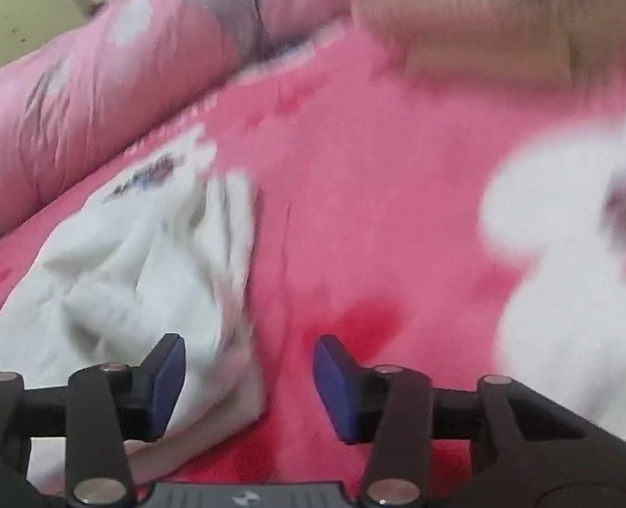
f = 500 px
depth separation the spot at pixel (x=535, y=371) to the spot at pixel (x=24, y=151):
54.7 centimeters
depth separation the spot at pixel (x=259, y=500) to the spot at pixel (x=495, y=198):
17.1 centimeters
depth separation the spot at pixel (x=508, y=72) to the spot at pixel (x=335, y=142):
7.2 centimeters
the spot at pixel (x=24, y=151)–the spot at pixel (x=335, y=142) distance:
55.6 centimeters
lens-to-spot at pixel (x=61, y=110) distance:
69.4 centimeters
